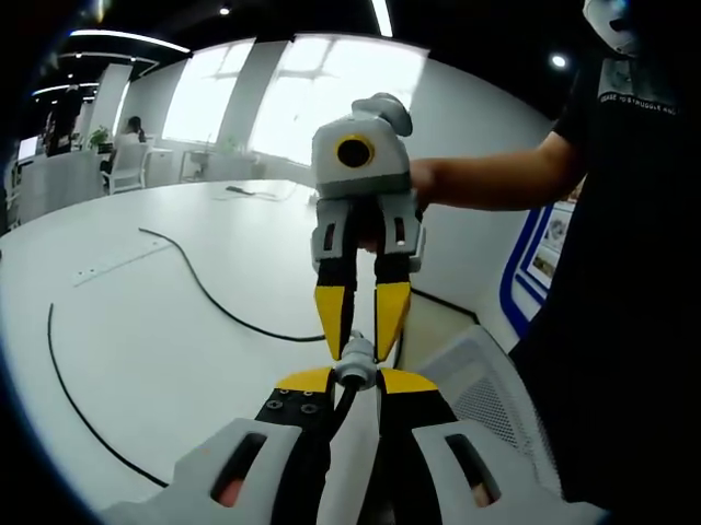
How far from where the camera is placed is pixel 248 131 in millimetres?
2493

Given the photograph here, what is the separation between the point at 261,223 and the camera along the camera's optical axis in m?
0.787

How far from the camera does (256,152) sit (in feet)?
8.496

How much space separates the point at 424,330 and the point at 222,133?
11.945 feet

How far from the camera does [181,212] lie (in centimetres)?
63.6

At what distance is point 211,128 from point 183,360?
3.835m

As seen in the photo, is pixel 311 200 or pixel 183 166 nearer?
pixel 311 200

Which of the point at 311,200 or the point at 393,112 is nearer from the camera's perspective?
the point at 393,112

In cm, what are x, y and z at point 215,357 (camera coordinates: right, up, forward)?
(-19.6, -13.0, 26.4)

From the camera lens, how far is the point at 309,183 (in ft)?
8.254

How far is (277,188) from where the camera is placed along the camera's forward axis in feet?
4.938

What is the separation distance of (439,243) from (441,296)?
24.25 inches

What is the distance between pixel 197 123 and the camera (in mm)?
2649

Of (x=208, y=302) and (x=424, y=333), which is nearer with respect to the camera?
(x=208, y=302)

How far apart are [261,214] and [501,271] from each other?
221.9 centimetres

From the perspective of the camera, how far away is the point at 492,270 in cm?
216.8

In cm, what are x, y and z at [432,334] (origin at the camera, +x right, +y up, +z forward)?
(70.0, -62.6, 195.0)
